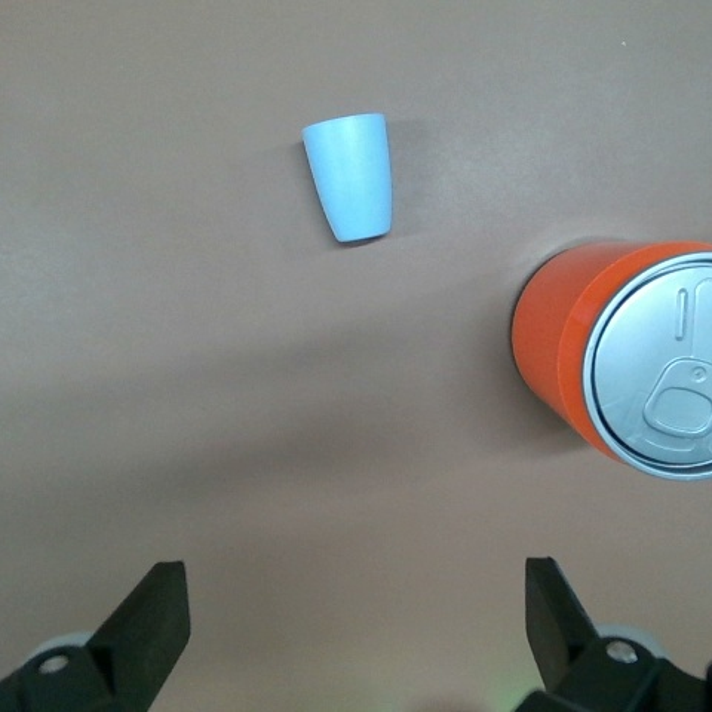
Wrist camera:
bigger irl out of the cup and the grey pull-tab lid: the grey pull-tab lid
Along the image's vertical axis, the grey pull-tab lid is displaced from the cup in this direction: down.
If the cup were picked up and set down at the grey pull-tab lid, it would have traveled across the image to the right.
